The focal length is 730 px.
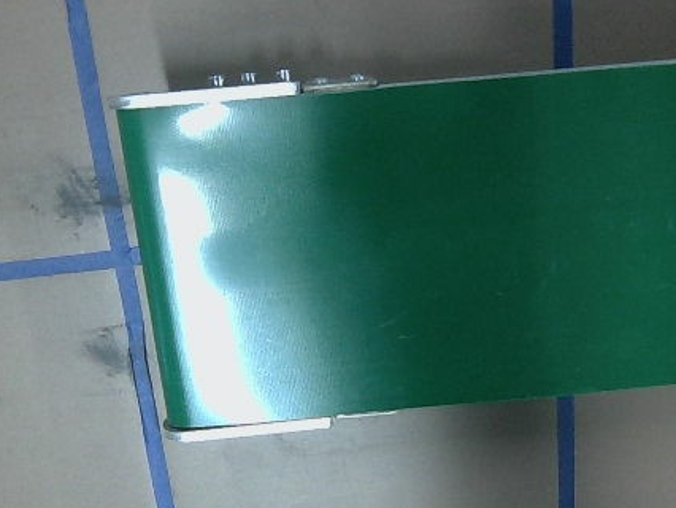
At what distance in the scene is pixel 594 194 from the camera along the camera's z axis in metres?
0.332

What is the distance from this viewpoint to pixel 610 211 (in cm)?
33.4

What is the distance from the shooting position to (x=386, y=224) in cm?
33.5

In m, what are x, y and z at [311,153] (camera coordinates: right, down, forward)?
(-0.011, -0.045, 0.327)

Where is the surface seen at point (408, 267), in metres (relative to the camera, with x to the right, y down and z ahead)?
(0.033, 0.006, 0.339)

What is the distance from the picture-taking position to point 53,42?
37.8 centimetres

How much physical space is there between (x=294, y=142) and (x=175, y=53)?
0.098 metres

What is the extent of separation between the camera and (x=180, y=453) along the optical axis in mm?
433

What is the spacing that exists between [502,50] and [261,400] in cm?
21.5

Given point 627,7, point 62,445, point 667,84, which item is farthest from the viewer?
point 62,445

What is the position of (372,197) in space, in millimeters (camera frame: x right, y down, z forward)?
(15, -25, 332)

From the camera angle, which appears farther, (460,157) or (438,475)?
(438,475)

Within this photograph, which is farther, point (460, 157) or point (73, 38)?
point (73, 38)

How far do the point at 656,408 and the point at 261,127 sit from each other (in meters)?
0.287

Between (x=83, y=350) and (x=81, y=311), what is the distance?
2.3cm

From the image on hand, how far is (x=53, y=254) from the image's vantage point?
0.404 m

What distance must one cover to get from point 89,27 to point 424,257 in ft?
0.670

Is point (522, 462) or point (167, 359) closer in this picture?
point (167, 359)

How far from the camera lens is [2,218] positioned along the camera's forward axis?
399mm

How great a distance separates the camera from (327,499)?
441 mm

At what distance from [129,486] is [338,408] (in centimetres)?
16.4

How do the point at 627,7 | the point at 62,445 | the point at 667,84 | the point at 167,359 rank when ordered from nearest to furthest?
the point at 667,84 < the point at 167,359 < the point at 627,7 < the point at 62,445

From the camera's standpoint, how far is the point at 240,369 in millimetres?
349
